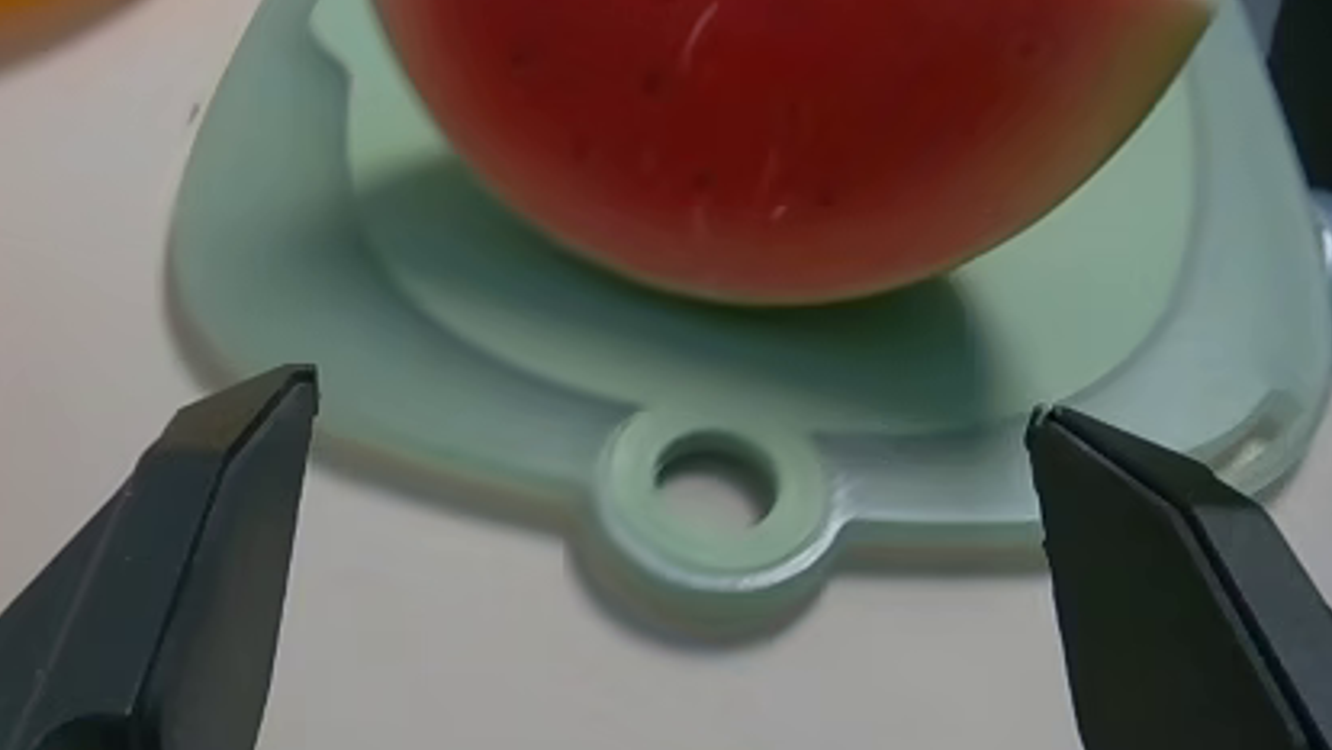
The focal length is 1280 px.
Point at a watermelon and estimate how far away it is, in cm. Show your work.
Position in the image: (751, 117)
Endpoints: (399, 58), (1099, 164)
Span in the image = sqrt((1099 - 399)^2 + (164 - 58)^2) = 708 px
Real span: about 11.6 cm
Distance from the camera = focal length * real span / span in the image = 1280 * 11.6 / 708 = 21.0 cm
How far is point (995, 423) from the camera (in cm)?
21.1
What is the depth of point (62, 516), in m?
0.206
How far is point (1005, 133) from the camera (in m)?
0.191
